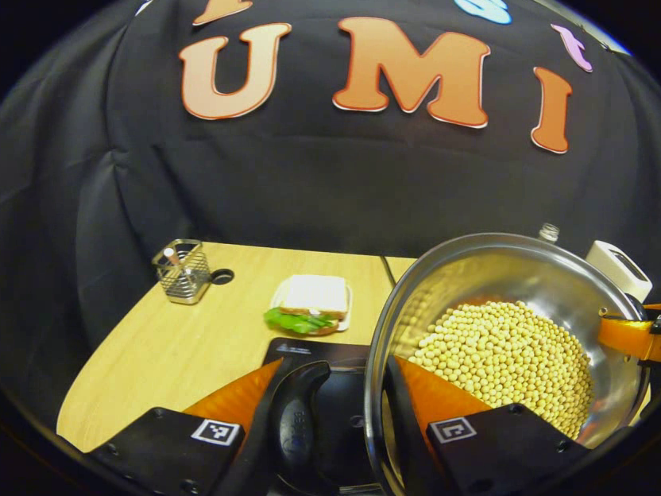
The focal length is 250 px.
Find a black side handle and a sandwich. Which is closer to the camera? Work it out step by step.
Black side handle: pixel (290, 419), depth ≈ 8.1 cm
Sandwich: pixel (311, 309), depth ≈ 38.4 cm
Depths: 8.1 < 38.4
Closer to the camera: black side handle
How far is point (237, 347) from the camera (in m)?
0.343
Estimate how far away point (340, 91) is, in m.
0.430
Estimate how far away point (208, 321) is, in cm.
38.9
